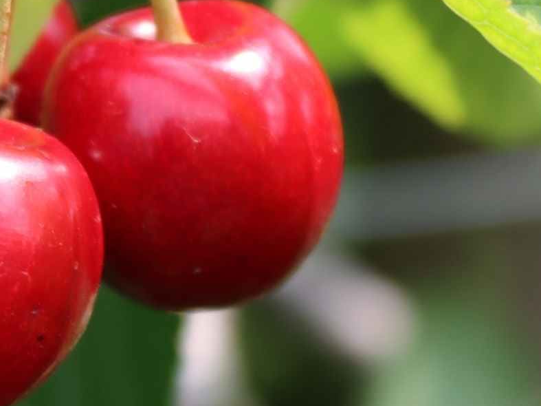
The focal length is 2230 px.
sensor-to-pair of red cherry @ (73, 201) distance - 16.0 cm.
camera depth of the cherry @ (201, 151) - 16.6 cm.
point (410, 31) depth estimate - 23.1 cm.
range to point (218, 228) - 16.6 cm.
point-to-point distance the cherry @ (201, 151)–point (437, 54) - 7.6 cm.
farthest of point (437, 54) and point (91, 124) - Point (437, 54).
